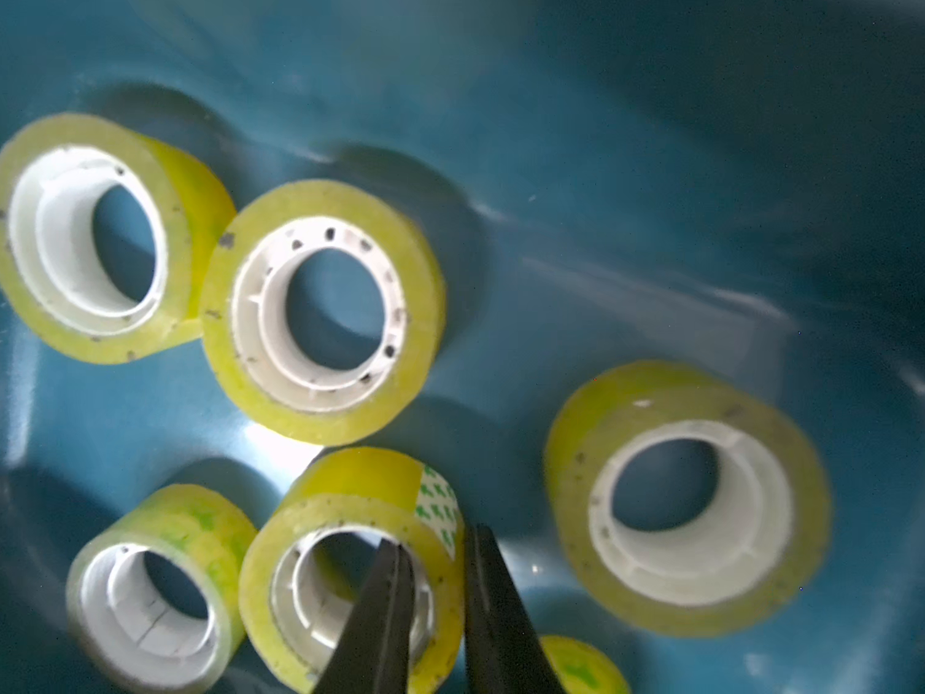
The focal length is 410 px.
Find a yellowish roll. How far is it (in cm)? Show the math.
Location: (72, 155)
Opposite edges: (66, 353), (128, 130)
Apparent span = sqrt((128 - 66)^2 + (353 - 130)^2) = 231 px
Actual span ≈ 4.7 cm
Distance = focal length * actual span / apparent span = 410 * 4.7 / 231 = 8.3 cm
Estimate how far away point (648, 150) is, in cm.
8.3
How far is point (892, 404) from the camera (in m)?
0.085
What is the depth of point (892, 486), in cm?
8.9
